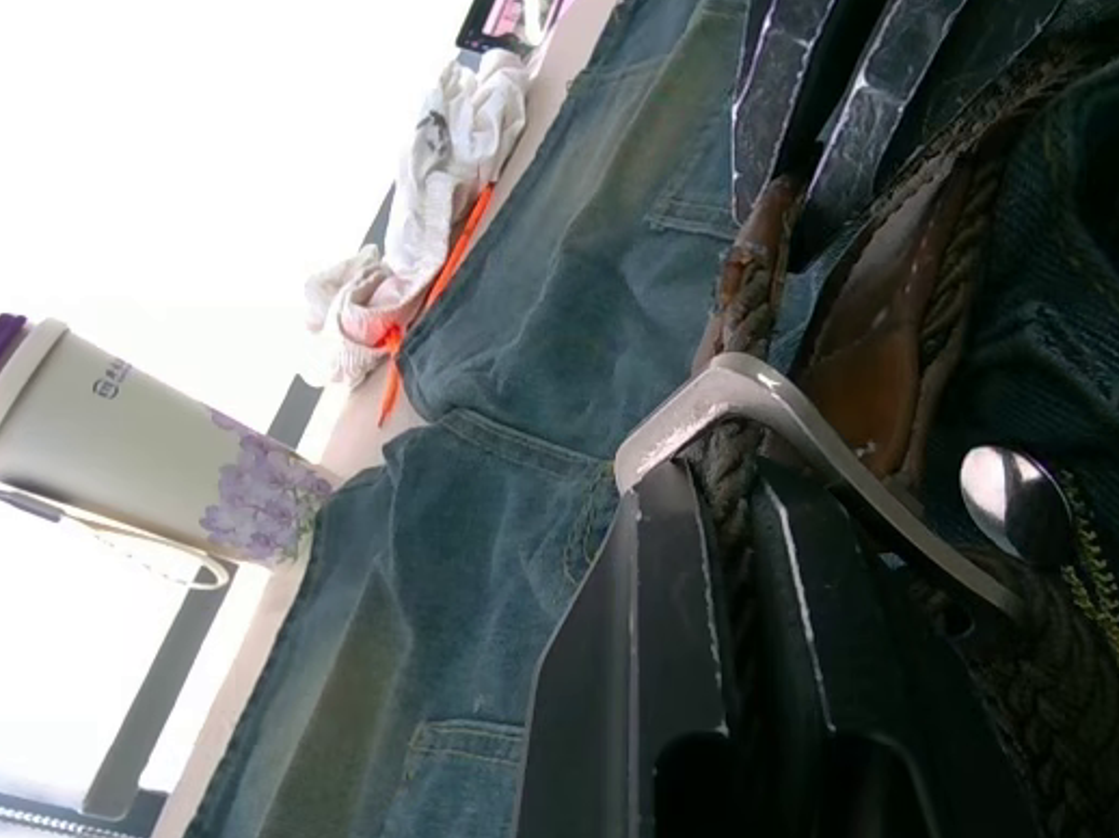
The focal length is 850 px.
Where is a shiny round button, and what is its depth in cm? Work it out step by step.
Position in the image: (1016, 504)
Edge pixels: (976, 448), (1059, 564)
Span in pixels = sqrt((1059 - 976)^2 + (564 - 448)^2) = 143 px
Physical span ≈ 1.7 cm
Depth = focal length * physical span / span in pixels = 850 * 1.7 / 143 = 10.1 cm
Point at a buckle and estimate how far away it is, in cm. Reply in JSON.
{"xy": [793, 428], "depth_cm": 8.9}
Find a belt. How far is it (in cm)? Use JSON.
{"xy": [893, 327], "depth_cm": 10.3}
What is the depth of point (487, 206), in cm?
54.9
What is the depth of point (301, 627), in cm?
40.5
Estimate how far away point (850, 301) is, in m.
0.11
